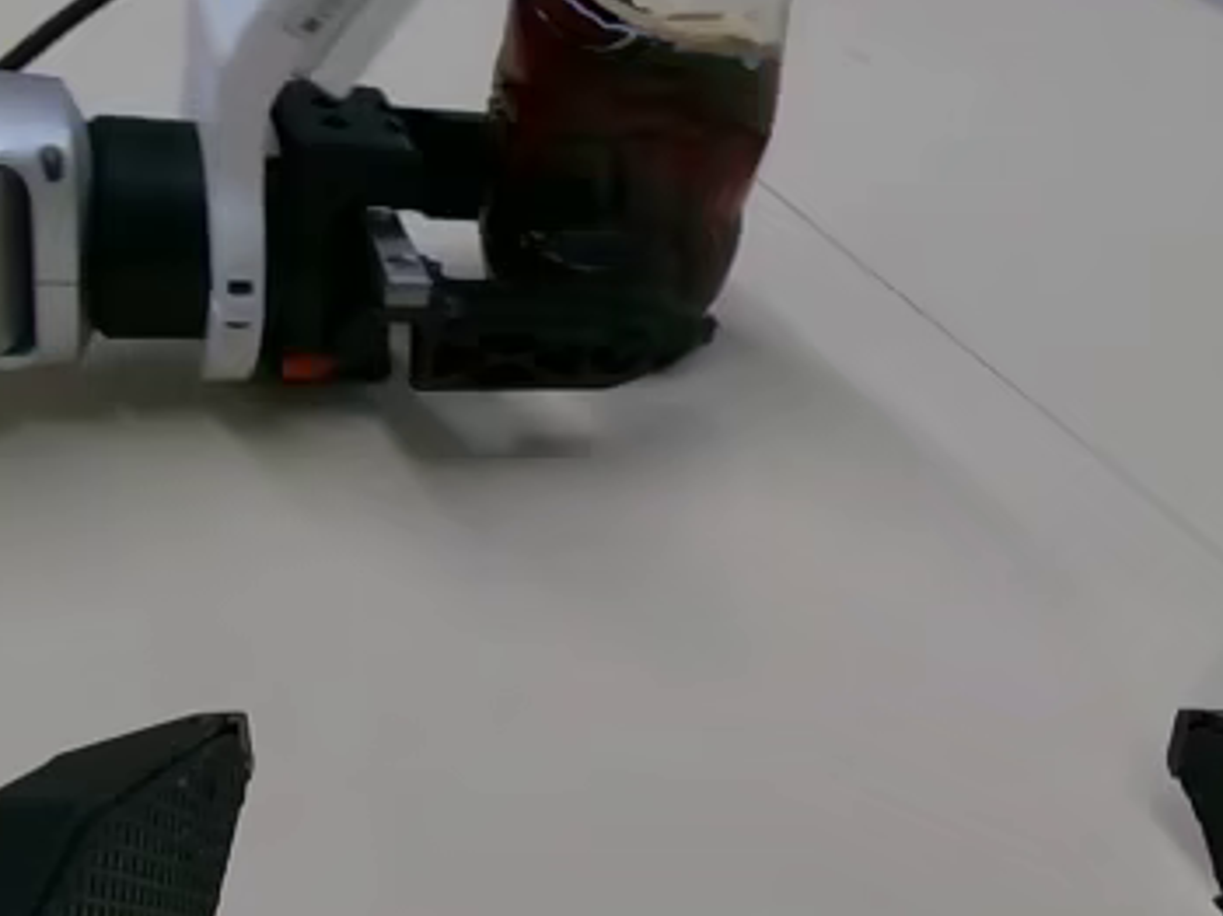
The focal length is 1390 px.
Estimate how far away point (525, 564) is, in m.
0.315
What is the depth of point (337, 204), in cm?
29.9
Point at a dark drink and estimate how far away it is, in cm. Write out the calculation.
Pixel: (634, 134)
Edge pixels: (495, 117), (755, 171)
Apparent span = √((755 - 495)² + (171 - 117)²) = 266 px
Actual span ≈ 6.4 cm
Depth = focal length · actual span / apparent span = 1390 · 6.4 / 266 = 33.4 cm
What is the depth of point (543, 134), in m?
0.319
